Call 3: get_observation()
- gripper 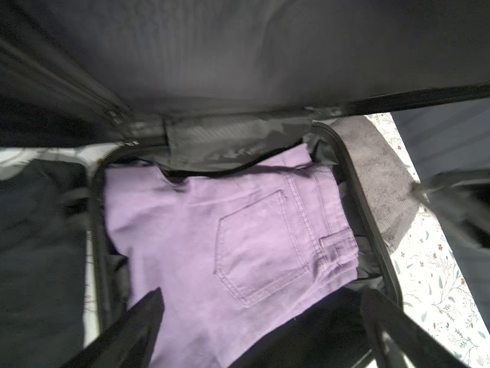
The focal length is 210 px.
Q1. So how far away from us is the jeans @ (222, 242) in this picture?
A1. 291 millimeters

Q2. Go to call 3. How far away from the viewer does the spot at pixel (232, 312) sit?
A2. 275 millimeters

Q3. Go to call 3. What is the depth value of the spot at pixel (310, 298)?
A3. 306 millimeters

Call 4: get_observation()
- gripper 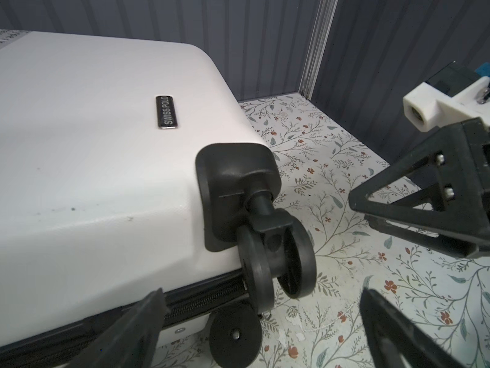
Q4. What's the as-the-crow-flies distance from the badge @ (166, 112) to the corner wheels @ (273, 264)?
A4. 144 millimeters

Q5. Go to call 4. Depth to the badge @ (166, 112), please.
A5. 181 millimeters

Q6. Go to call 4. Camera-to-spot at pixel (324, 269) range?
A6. 314 millimeters

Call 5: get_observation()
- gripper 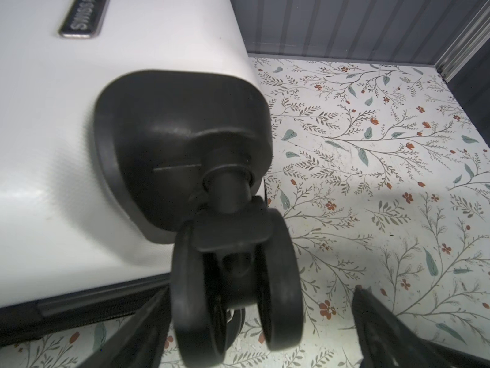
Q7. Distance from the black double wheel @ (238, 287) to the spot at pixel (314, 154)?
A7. 292 millimeters

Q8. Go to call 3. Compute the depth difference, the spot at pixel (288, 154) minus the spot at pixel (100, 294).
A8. 169 millimeters

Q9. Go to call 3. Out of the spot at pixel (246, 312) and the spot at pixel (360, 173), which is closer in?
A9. the spot at pixel (246, 312)

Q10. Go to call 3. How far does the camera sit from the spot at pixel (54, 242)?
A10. 271 millimeters

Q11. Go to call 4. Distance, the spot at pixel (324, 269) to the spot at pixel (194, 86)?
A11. 300 millimeters

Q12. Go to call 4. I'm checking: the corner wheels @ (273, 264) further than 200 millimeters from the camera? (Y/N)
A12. N

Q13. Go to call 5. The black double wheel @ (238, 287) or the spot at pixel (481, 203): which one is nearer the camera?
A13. the black double wheel @ (238, 287)

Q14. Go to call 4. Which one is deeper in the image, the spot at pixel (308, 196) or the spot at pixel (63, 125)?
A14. the spot at pixel (308, 196)

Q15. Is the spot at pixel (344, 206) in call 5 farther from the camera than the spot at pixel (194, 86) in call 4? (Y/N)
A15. Y

